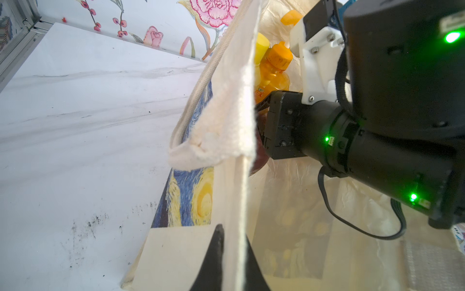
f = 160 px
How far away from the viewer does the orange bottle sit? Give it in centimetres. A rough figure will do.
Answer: 25 centimeters
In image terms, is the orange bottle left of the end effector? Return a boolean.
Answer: false
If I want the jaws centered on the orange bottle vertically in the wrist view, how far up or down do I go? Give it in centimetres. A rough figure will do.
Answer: up 5 centimeters
